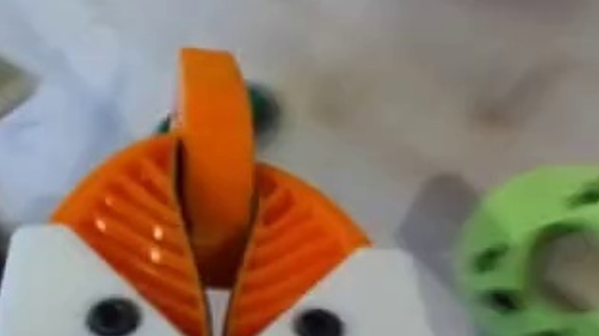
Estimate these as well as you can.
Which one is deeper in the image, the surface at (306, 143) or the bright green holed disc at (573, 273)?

surface at (306, 143)

